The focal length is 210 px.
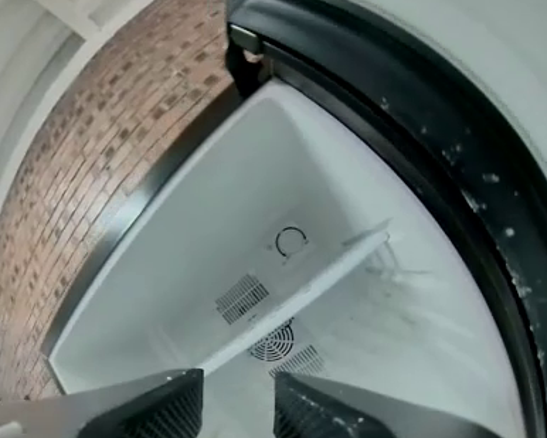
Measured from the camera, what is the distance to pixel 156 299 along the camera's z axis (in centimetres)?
23.3

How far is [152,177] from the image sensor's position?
0.464ft

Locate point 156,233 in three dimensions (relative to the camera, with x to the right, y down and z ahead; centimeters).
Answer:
(-9.1, 0.8, 15.3)

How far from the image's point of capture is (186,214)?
16.2 centimetres

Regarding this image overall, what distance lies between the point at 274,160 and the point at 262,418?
40.4 cm

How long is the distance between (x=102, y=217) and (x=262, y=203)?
60.0cm

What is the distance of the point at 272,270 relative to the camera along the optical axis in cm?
31.9

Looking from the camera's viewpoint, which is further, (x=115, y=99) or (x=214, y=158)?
(x=115, y=99)

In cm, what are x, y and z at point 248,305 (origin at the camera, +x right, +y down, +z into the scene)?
(-3.7, 13.5, 31.5)

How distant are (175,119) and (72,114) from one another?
598 millimetres

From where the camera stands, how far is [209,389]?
11.56 inches

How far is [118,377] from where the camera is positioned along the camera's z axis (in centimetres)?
19.0

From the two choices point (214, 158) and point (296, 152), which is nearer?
point (214, 158)

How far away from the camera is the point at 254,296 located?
1.039ft

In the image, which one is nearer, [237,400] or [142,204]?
[142,204]

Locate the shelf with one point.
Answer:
[328, 270]

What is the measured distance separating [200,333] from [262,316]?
119 mm

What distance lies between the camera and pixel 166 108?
58.6 cm
